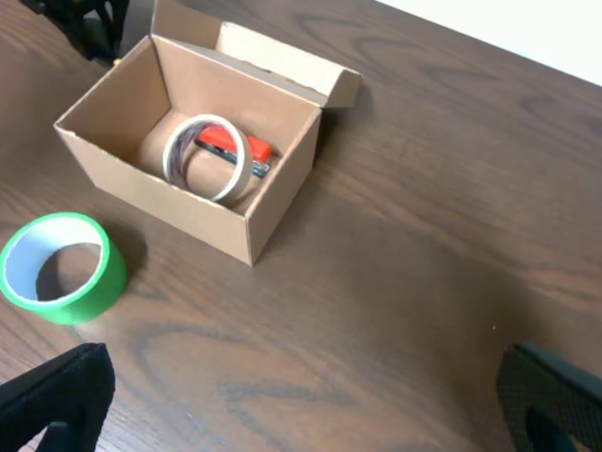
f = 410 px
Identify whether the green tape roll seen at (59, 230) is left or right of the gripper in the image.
The green tape roll seen at (59, 230) lies to the gripper's left.
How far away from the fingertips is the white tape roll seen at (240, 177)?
The white tape roll seen at (240, 177) sits 12.3 inches from the gripper's fingertips.
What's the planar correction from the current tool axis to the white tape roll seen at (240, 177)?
Aligning the claw with the white tape roll seen at (240, 177) in the gripper frame takes 2.4 inches left and 2.0 inches down.
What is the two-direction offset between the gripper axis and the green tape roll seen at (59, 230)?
In the end effector's frame, pointing the fingers straight at the green tape roll seen at (59, 230) calls for a shift of 8.8 inches left and 3.5 inches down.
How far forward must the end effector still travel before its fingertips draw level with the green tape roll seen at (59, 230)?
Along the gripper's pointing direction, the green tape roll seen at (59, 230) lies ahead of the fingertips by 10.3 inches.
